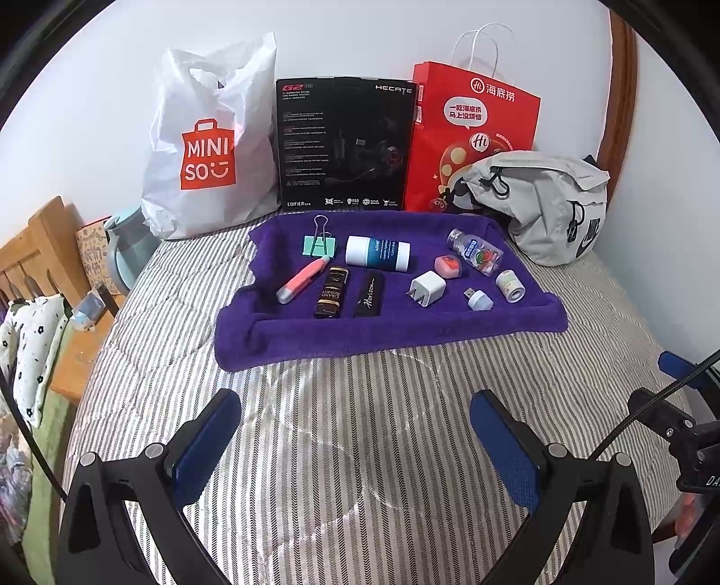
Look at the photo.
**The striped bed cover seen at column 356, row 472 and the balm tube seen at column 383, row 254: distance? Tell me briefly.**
It's about 23.1 cm.

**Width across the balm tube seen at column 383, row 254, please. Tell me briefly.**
About 3.5 cm, judging by the image.

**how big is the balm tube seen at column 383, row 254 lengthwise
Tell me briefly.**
My estimate is 7.4 cm.

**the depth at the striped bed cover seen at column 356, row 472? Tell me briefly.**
Around 18.2 cm.

